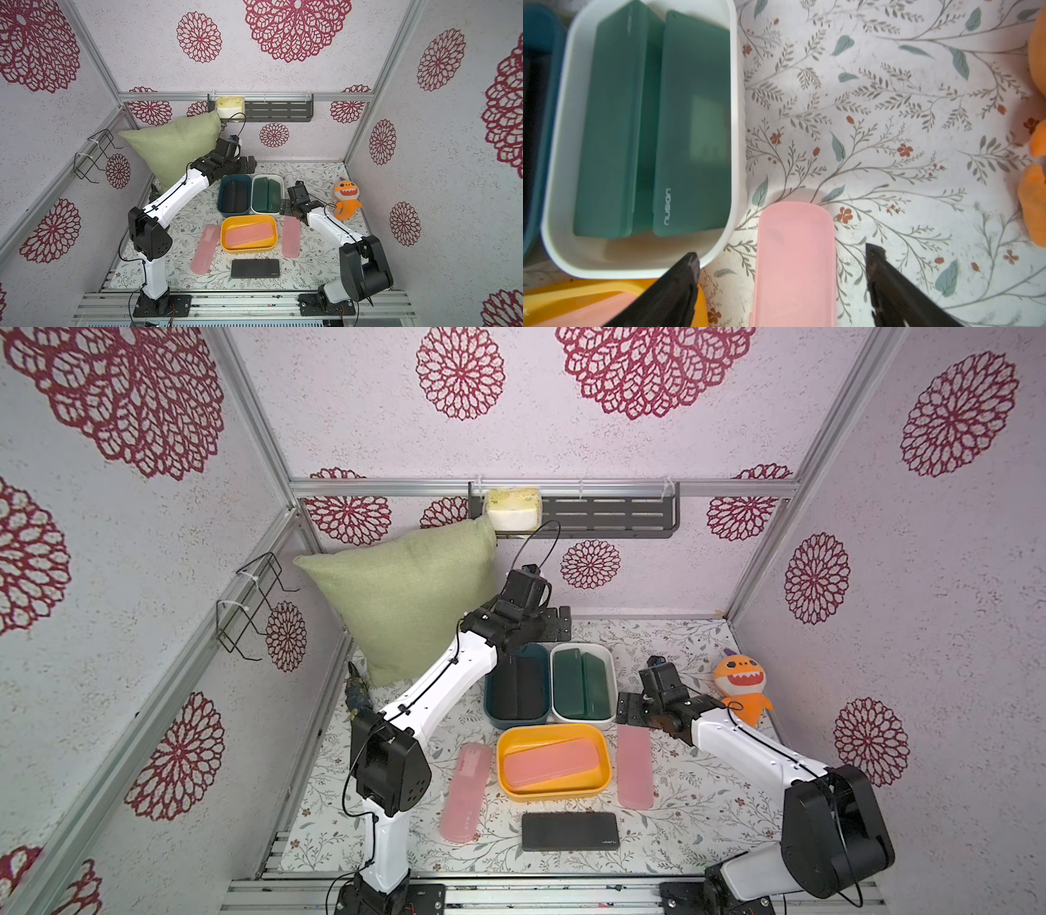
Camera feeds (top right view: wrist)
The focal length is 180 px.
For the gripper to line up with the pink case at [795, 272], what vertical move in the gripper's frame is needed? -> 0.088m down
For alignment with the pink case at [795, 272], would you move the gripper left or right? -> Right
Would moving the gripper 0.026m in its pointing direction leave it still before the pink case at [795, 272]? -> Yep
